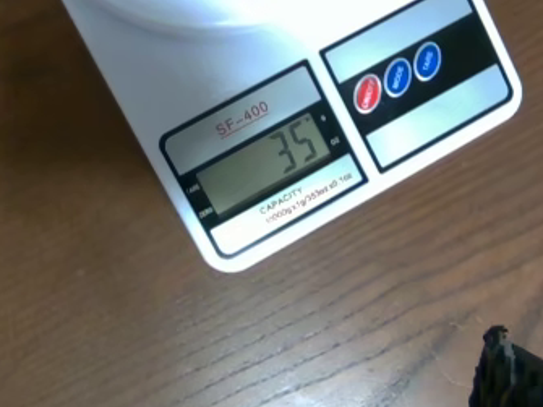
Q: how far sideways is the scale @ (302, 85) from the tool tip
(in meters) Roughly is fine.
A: right 0.03 m
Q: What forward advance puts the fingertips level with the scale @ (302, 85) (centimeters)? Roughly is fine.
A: 14 cm
